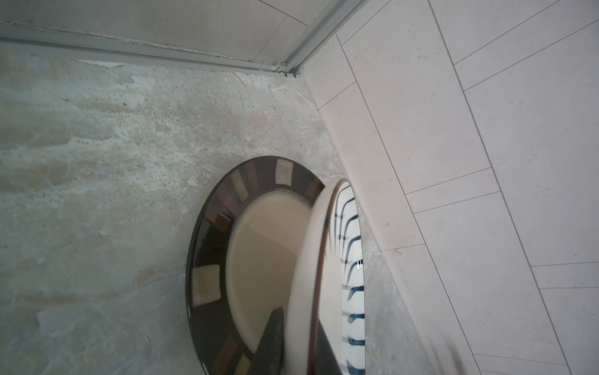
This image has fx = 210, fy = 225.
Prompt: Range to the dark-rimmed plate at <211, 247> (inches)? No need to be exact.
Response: Roughly 6in

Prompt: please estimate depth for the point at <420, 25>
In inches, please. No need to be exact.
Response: Roughly 12in

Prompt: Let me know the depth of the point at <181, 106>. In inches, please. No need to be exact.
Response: Roughly 8in

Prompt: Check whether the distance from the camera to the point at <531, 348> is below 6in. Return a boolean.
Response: False

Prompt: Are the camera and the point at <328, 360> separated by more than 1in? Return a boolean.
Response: True

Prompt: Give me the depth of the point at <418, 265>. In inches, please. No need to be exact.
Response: Roughly 16in

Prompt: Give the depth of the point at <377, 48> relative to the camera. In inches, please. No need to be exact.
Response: Roughly 13in

